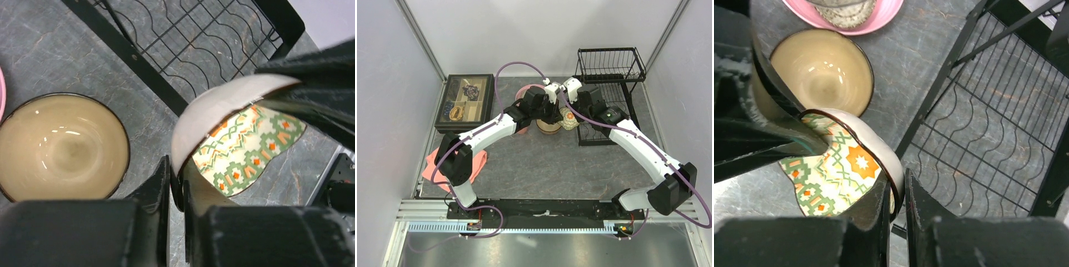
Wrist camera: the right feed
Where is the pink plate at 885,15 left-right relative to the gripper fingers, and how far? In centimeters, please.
Best guess: 2.1cm to the left.
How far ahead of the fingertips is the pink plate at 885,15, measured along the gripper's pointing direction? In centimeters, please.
I'd say 30.1cm.
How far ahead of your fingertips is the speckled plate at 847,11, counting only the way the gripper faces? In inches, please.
11.7in from the fingertips.
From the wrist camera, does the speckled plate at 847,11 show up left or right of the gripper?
Left!
